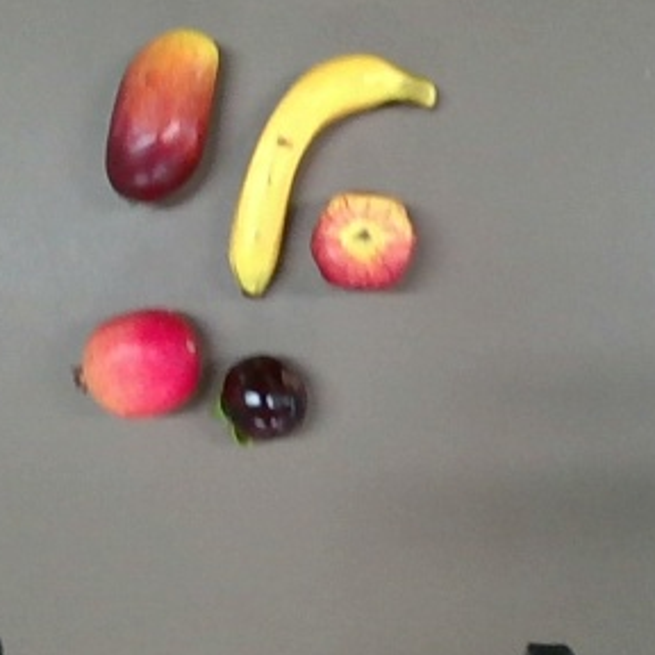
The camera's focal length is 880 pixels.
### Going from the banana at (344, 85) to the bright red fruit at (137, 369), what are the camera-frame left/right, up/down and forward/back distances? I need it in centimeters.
13.6 centimetres to the left; 19.2 centimetres down; 1.7 centimetres back

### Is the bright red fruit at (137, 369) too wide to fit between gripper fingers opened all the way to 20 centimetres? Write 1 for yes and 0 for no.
0

